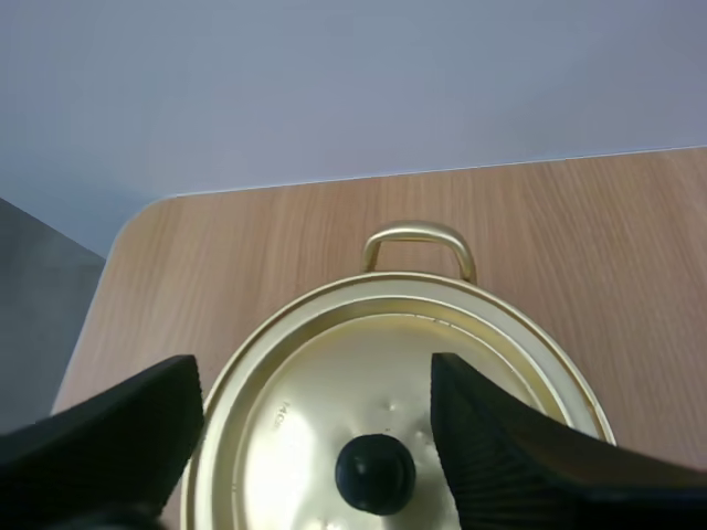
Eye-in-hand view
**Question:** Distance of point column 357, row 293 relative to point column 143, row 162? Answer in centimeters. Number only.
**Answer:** 22.5

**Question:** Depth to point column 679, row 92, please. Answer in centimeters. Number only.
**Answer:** 24.5

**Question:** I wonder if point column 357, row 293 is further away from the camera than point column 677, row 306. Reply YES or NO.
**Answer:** NO

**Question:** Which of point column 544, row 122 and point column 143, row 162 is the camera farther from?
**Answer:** point column 143, row 162

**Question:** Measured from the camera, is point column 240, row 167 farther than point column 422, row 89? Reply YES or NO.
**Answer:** YES

